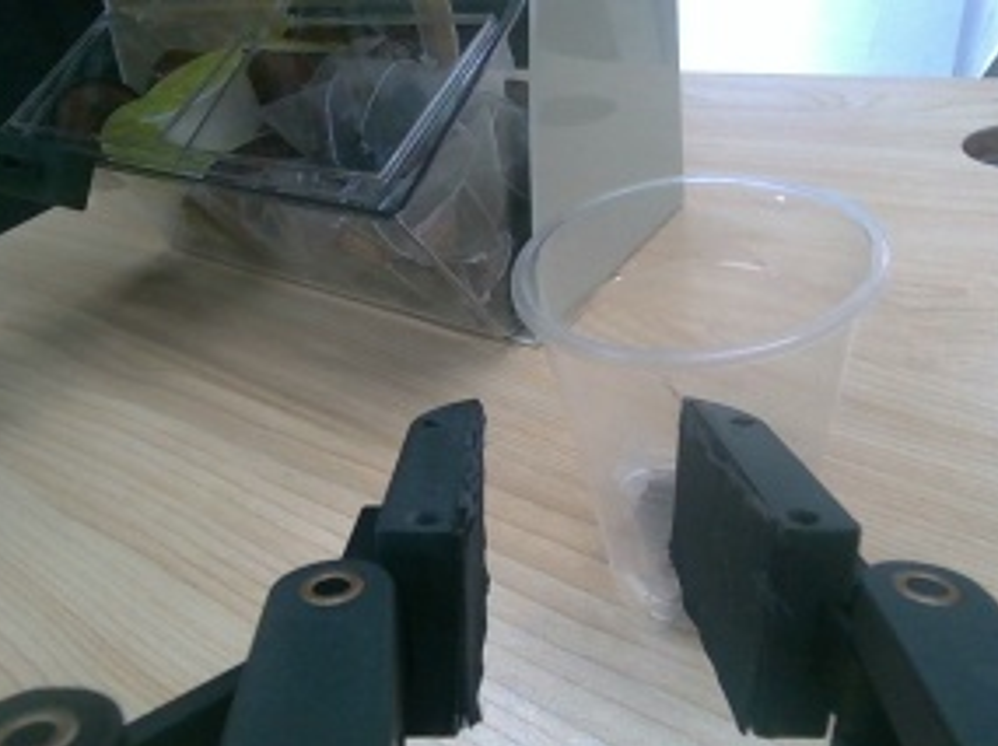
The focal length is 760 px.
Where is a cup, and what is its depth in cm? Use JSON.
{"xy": [695, 288], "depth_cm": 19.1}
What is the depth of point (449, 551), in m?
0.075
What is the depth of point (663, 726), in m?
0.175
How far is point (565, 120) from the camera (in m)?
0.267
